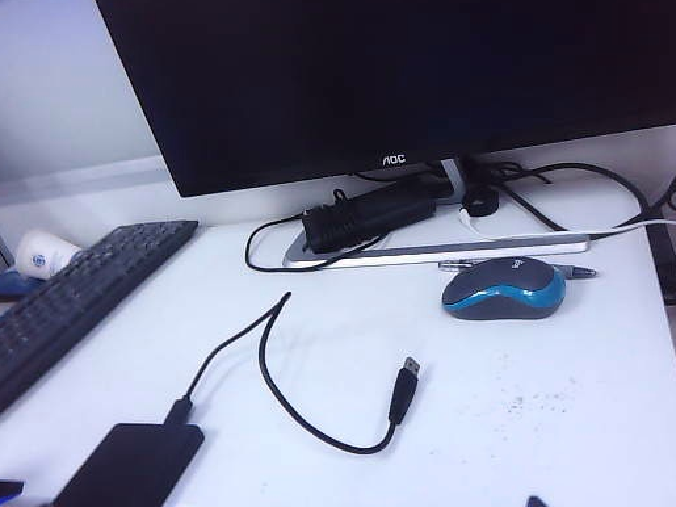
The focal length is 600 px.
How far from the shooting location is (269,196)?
0.786m

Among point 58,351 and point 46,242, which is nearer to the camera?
point 58,351

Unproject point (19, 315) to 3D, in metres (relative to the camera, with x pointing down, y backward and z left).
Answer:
(0.071, -0.683, 0.360)

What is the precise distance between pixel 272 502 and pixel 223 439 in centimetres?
8.0

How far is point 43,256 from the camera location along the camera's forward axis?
2.885 ft

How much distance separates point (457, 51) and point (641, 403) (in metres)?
0.323

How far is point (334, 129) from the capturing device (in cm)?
60.3

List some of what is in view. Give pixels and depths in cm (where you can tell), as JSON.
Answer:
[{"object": "blue mouse", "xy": [504, 289], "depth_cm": 45.5}, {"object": "white desk board", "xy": [318, 355], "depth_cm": 49.8}, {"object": "portable hard drive", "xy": [126, 491], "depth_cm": 39.7}, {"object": "data cable", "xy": [268, 378]}]

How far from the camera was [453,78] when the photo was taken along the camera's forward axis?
536mm

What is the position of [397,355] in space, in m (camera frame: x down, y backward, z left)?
(0.081, -0.468, -0.047)

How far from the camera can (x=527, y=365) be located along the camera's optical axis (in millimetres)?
416

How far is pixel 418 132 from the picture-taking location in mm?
573

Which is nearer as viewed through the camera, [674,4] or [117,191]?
[674,4]

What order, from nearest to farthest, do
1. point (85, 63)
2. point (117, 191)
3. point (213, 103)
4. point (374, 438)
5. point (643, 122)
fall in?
point (374, 438) < point (643, 122) < point (213, 103) < point (85, 63) < point (117, 191)

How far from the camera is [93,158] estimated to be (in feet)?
2.841

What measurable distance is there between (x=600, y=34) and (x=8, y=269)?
0.913 metres

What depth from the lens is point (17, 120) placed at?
87.0 cm

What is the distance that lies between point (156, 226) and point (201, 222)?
0.060m
